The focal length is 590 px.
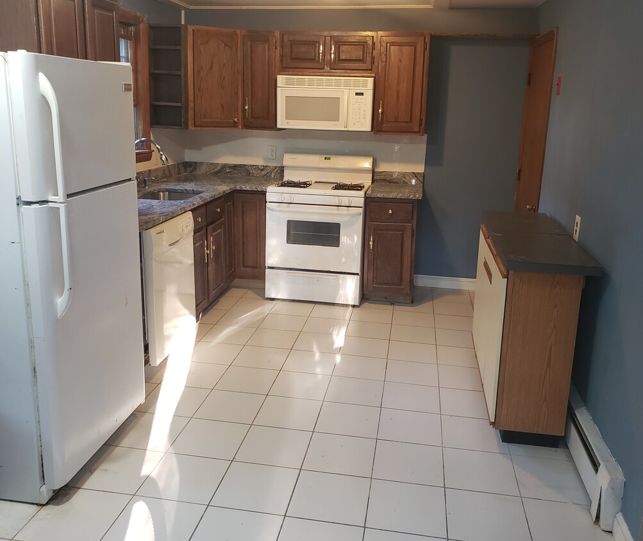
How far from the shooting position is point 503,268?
2549 mm

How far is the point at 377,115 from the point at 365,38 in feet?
1.83

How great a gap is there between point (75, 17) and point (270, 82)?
202 centimetres

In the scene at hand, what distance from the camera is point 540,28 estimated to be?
427 centimetres

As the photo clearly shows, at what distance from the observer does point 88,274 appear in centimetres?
225

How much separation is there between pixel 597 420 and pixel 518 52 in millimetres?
3103

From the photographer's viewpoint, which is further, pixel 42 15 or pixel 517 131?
pixel 517 131

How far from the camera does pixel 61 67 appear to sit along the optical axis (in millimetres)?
1996

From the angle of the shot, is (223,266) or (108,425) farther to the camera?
(223,266)

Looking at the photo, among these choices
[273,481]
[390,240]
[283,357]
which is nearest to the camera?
[273,481]

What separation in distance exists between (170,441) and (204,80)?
9.53 feet

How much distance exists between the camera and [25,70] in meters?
1.84

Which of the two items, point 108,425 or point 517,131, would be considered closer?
point 108,425

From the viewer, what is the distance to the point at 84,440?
2326mm

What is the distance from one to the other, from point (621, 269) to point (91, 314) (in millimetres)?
2016

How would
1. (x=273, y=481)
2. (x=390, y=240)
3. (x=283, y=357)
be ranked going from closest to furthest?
1. (x=273, y=481)
2. (x=283, y=357)
3. (x=390, y=240)

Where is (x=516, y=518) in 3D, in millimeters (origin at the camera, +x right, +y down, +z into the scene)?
(721, 919, 2184)

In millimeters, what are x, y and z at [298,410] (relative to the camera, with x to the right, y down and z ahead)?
(-115, 699, 2947)

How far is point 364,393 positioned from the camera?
3.15m

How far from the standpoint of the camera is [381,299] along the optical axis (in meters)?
4.64

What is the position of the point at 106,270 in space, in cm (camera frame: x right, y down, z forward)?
(-87, 0, 238)

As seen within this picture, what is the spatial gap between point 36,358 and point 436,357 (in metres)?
2.32

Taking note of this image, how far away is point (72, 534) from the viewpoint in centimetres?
206
